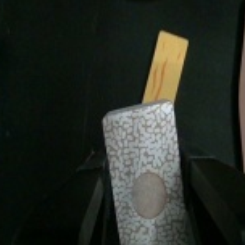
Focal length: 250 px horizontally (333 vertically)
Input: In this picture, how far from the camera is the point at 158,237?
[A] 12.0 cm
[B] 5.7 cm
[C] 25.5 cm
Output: [A]
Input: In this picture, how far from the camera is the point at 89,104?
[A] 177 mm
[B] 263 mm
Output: [B]
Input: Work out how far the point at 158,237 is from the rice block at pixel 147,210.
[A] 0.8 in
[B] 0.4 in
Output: [B]
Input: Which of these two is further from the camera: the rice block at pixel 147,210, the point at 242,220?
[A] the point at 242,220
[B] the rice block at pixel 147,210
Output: [B]
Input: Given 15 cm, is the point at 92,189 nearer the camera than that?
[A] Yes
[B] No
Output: [A]
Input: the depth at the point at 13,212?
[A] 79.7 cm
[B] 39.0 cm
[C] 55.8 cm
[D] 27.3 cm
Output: [D]
